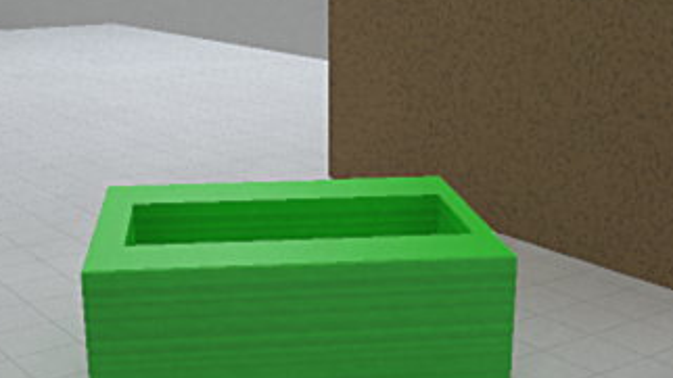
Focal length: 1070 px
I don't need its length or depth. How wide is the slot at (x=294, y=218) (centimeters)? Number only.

4.0

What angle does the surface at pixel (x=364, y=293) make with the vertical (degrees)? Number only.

0

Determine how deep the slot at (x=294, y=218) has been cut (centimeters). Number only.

1.1

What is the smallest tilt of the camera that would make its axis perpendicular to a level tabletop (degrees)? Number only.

76

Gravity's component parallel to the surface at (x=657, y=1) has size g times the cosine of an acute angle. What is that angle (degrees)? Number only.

0

